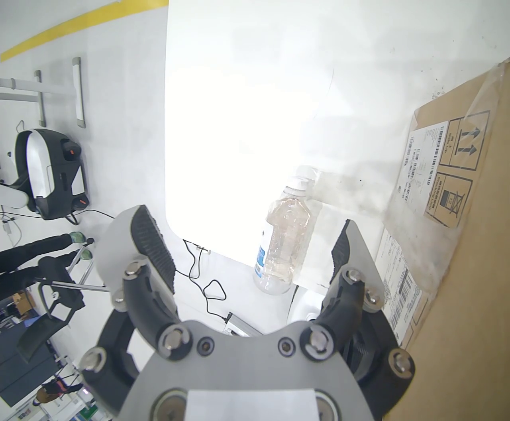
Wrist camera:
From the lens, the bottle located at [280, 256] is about 285 mm away.
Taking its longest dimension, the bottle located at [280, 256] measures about 183 mm.
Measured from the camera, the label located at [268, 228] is 269 mm away.
